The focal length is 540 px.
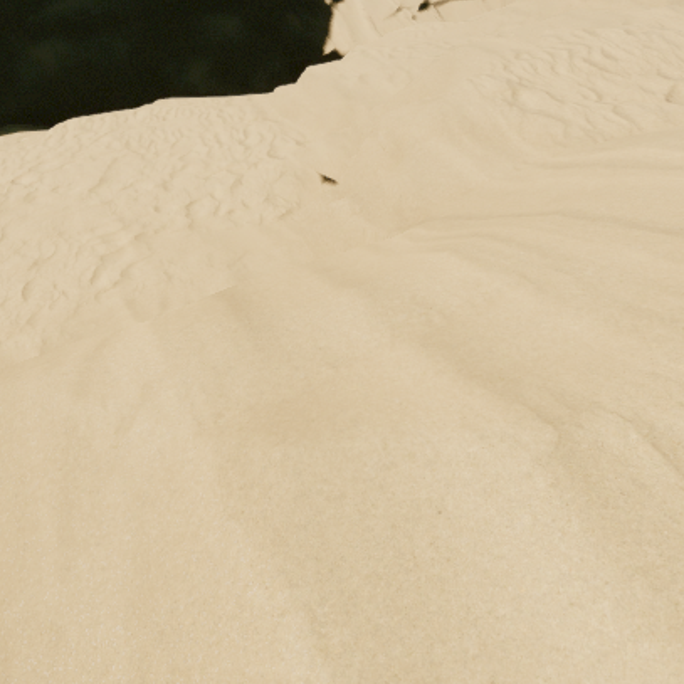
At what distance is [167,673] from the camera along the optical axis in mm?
1920

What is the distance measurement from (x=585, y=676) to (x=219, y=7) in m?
20.4

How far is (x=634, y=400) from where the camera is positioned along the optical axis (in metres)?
2.03

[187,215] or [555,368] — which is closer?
[555,368]

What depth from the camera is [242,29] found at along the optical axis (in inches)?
666

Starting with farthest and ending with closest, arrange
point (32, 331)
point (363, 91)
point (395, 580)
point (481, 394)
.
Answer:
point (363, 91) > point (32, 331) > point (481, 394) > point (395, 580)

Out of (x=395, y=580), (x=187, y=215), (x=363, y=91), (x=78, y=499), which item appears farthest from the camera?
(x=363, y=91)

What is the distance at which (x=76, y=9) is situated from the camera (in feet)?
48.6

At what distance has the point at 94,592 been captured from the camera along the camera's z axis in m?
2.17

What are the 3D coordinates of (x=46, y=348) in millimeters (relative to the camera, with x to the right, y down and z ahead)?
(-3137, 66, 5437)

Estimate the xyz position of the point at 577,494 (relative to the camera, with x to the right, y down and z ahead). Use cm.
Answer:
(74, 48, 182)

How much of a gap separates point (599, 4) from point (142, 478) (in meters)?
12.8

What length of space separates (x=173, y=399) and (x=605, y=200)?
3.20m

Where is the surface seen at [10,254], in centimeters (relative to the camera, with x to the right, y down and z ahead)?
(-459, -122, 701)

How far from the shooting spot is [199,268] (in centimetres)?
677

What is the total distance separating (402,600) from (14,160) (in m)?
11.7

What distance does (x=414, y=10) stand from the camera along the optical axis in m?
18.1

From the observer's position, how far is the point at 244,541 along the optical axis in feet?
6.38

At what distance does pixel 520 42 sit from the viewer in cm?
724

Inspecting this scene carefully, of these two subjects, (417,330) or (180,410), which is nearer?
(180,410)

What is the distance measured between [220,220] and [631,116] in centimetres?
546

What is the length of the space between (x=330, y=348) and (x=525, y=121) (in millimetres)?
4373

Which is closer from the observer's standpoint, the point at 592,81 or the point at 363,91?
the point at 592,81
